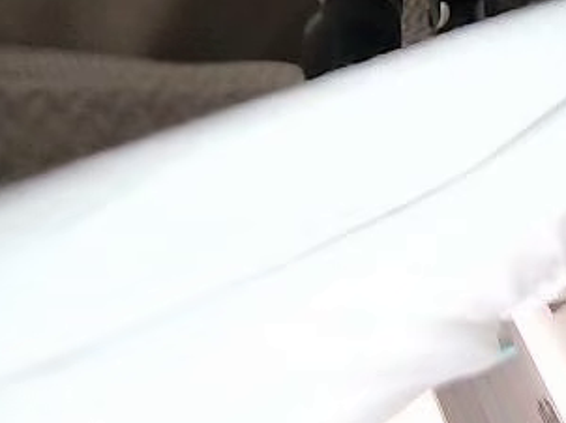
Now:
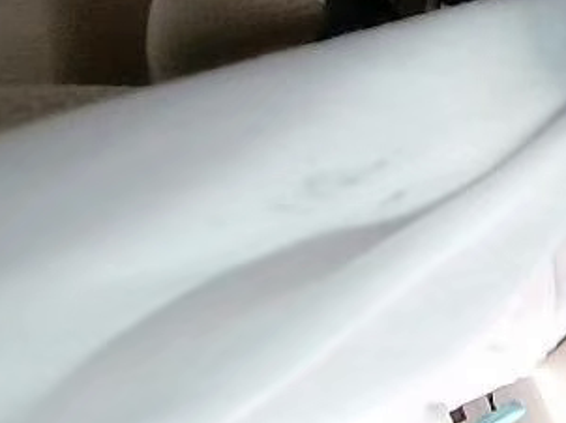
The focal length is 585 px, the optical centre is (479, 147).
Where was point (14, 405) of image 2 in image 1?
out of view
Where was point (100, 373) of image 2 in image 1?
out of view
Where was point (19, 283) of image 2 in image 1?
out of view
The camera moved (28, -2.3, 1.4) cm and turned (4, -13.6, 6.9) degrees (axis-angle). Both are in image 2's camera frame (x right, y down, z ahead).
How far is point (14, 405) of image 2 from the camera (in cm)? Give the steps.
Same point in image 1: out of view, so can't triangulate
Depth by eye ≈ 8.5 cm
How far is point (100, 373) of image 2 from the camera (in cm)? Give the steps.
Same point in image 1: out of view, so can't triangulate
Depth by eye ≈ 9.0 cm
